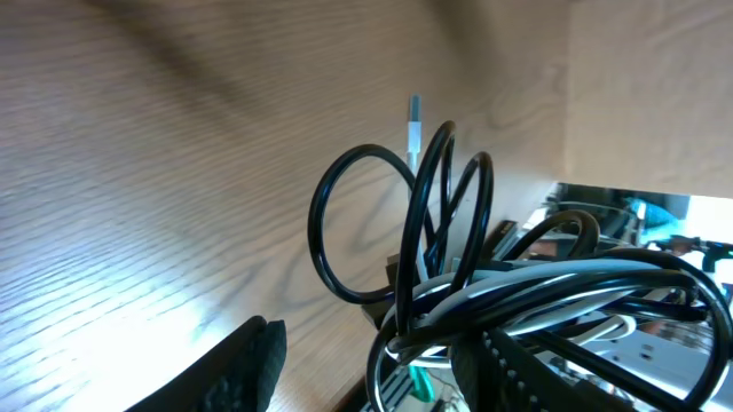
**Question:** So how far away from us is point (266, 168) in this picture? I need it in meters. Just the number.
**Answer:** 0.279

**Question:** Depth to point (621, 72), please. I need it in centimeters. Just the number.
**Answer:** 75.2

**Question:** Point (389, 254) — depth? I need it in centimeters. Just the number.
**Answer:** 41.7

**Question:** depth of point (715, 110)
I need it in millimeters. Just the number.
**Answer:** 688

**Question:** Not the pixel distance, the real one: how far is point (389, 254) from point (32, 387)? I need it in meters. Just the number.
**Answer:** 0.302

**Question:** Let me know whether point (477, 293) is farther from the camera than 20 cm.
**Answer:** No.

